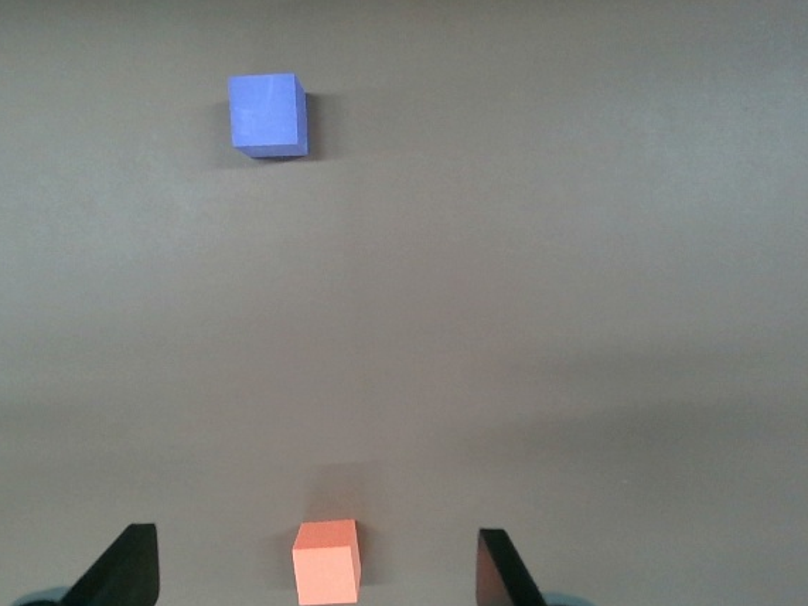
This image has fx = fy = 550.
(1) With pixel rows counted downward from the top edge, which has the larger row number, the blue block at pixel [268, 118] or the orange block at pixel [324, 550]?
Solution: the orange block
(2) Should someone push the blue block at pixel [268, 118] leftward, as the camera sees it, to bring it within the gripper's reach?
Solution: no
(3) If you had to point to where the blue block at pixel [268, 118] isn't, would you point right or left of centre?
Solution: right
